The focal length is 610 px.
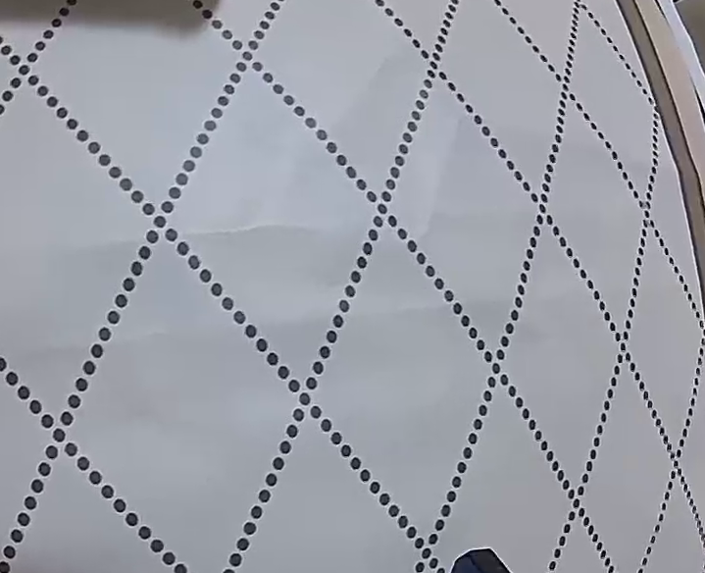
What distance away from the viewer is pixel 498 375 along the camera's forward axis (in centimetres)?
19.5

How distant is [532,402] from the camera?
200mm

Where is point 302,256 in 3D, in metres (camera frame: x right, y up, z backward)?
(-0.014, 0.009, -0.173)

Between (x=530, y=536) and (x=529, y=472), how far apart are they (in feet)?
0.074

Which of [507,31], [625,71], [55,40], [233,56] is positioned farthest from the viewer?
[625,71]

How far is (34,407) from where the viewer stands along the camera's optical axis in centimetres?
13.6

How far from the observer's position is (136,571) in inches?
5.46

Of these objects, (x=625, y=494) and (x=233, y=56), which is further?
(x=625, y=494)

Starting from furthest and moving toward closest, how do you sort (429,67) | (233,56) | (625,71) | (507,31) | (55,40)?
1. (625,71)
2. (507,31)
3. (429,67)
4. (233,56)
5. (55,40)

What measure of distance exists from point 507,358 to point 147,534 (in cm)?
12.6

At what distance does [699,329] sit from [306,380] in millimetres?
198

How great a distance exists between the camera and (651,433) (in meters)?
0.227

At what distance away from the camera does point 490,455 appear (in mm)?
190

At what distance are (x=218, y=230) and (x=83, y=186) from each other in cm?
3.9

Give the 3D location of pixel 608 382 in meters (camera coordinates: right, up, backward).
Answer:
(0.101, -0.032, -0.218)

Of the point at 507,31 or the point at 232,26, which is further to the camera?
the point at 507,31

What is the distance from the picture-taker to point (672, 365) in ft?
0.782

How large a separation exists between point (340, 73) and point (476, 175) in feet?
0.186

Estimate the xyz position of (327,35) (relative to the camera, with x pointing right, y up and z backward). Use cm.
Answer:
(-0.4, 8.4, -19.2)

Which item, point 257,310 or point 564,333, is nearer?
point 257,310

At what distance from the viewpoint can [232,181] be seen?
6.65 inches

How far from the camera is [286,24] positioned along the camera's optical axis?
0.612 ft

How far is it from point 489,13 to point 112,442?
0.697 feet
